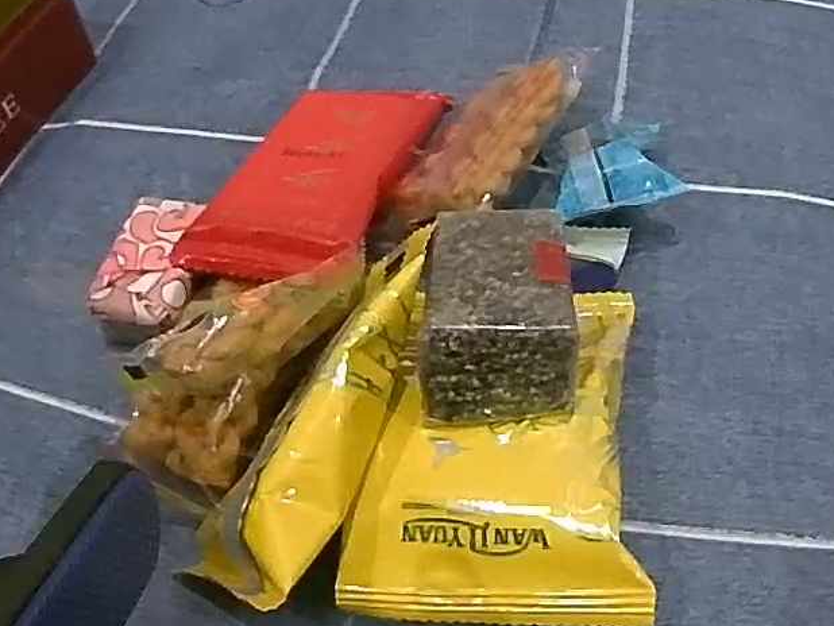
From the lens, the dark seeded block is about 186 millimetres away.
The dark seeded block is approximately 34 millimetres in width.
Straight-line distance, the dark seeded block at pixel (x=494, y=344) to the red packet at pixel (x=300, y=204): 98 millimetres.
